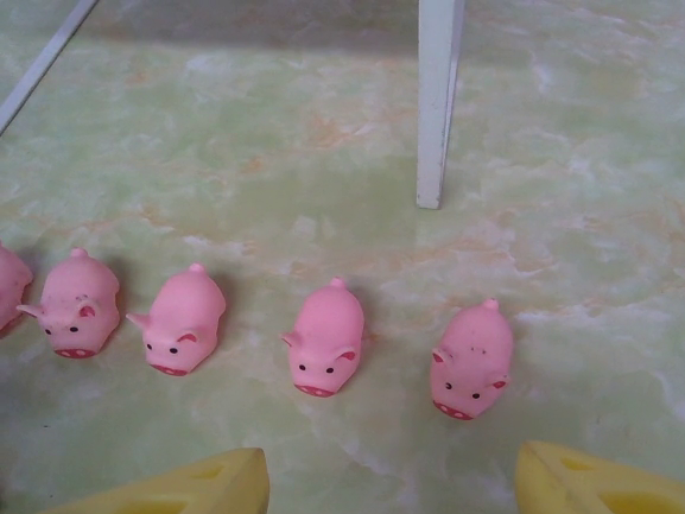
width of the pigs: 3.2 centimeters.
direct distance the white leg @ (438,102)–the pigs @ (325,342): 10.7 centimeters.
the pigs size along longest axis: 4.5 centimeters.
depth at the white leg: 18.4 centimeters.
